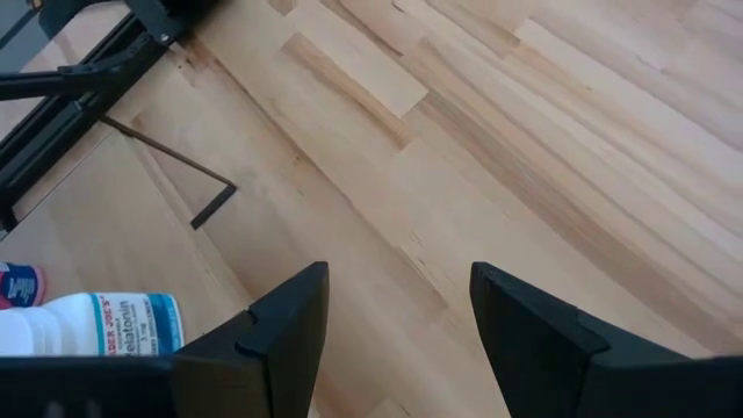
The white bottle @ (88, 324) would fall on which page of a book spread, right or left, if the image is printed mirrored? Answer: right
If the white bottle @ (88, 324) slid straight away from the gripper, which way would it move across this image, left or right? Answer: left
